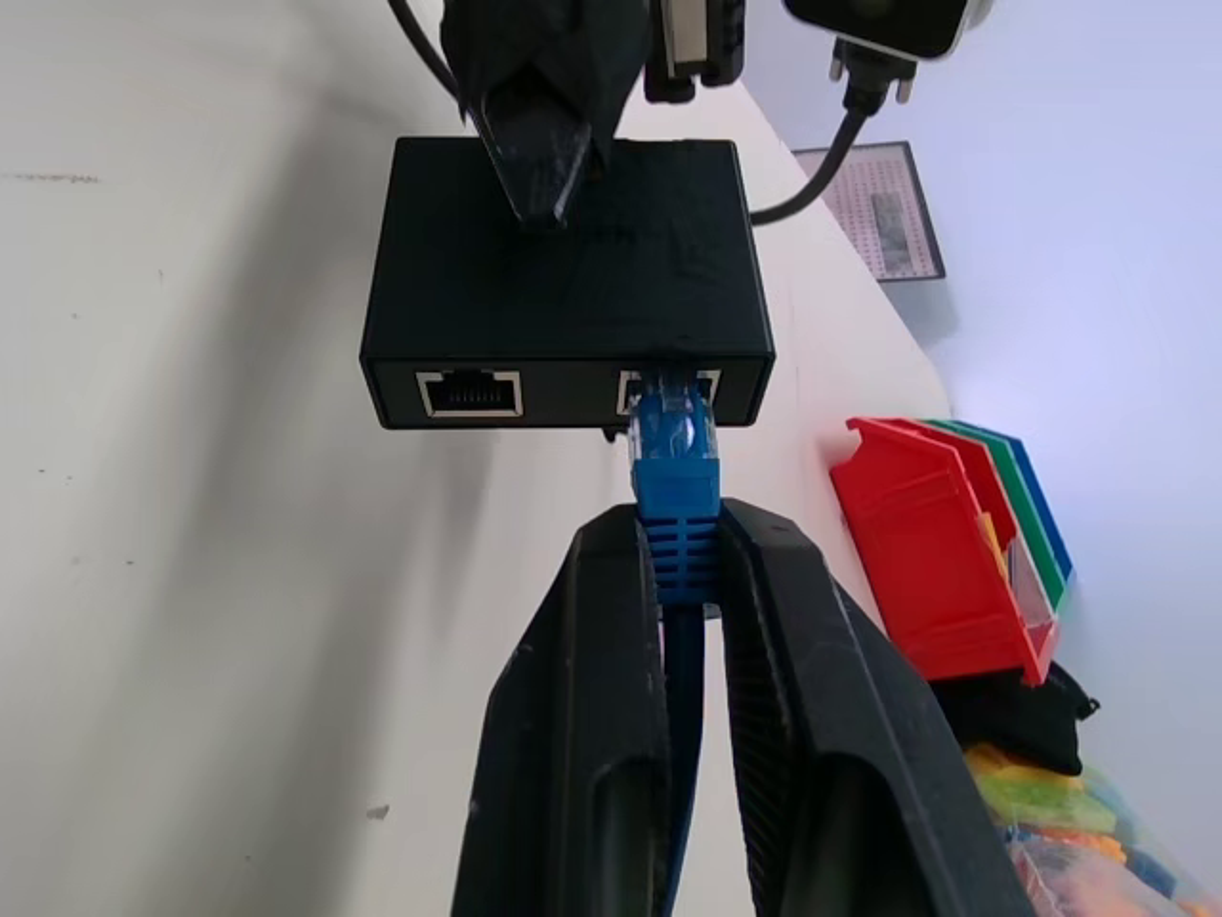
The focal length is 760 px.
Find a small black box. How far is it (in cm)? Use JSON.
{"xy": [499, 325], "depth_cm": 11.7}
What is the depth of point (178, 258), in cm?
18.3
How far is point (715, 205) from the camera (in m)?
0.140
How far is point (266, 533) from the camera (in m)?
0.174
